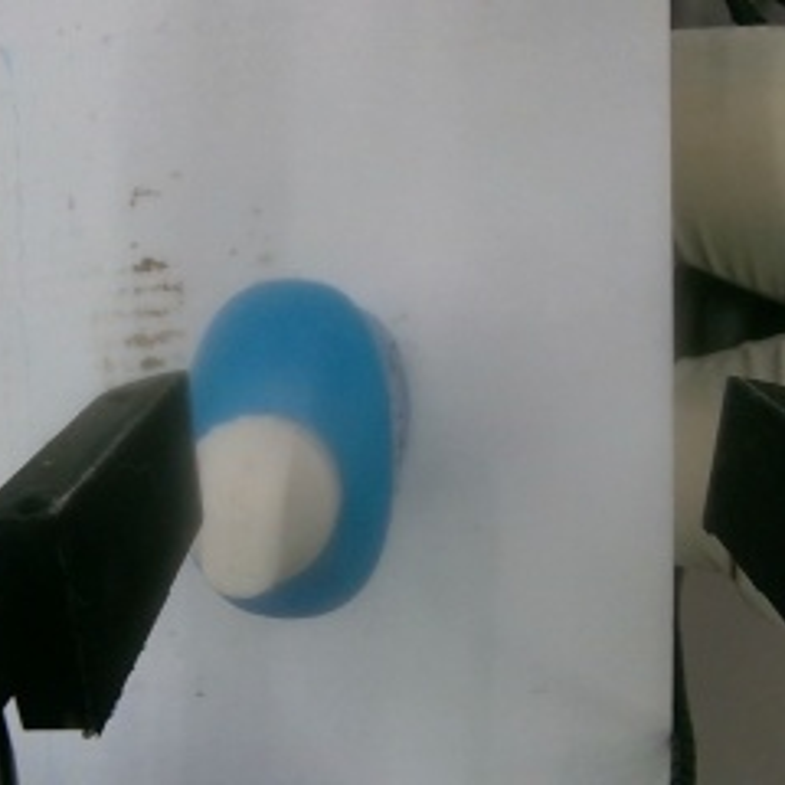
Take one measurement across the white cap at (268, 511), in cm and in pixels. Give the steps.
Real size ≈ 3.4 cm
Edges: (268, 417), (268, 590)
Size in pixels = 590 − 417 = 173 px
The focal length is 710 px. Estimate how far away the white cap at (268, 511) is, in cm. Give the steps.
Depth = focal length × real size ÷ size in pixels = 710 × 3.4 ÷ 173 = 14.0 cm
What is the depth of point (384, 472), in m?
0.169
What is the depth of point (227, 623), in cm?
33.4
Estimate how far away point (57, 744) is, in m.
0.342
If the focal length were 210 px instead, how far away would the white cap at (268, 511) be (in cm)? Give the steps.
Depth = focal length × real size ÷ size in pixels = 210 × 3.4 ÷ 173 = 4.1 cm
